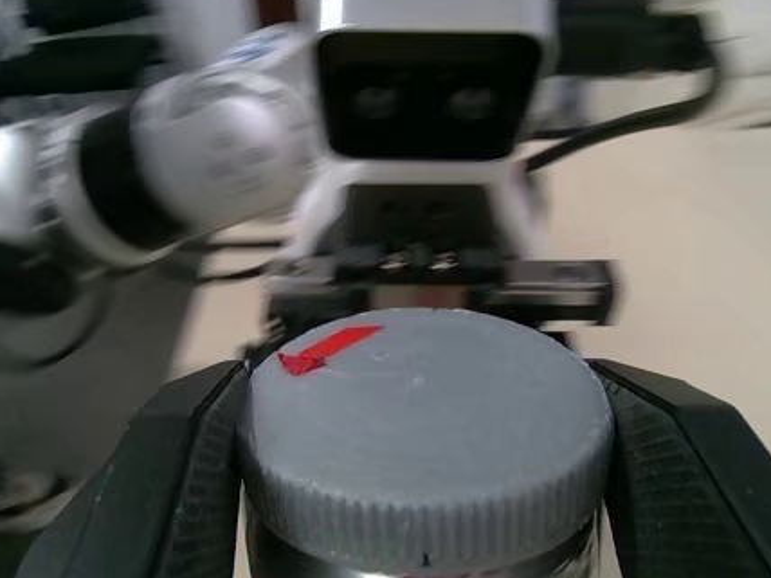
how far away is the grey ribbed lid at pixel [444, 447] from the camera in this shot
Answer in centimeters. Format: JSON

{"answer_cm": 8.1}

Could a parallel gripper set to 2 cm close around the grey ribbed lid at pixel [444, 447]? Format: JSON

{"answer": false}

